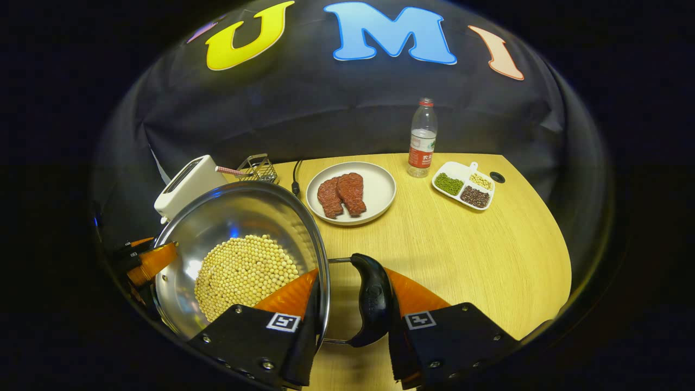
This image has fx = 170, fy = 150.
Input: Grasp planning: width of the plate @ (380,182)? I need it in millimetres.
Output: Looks like 206 millimetres.
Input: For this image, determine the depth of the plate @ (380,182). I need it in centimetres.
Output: Roughly 42.7 centimetres from the viewpoint.
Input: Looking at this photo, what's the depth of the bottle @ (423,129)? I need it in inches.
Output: 13.3 inches.
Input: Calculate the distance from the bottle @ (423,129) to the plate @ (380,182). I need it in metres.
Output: Close to 0.183 metres.
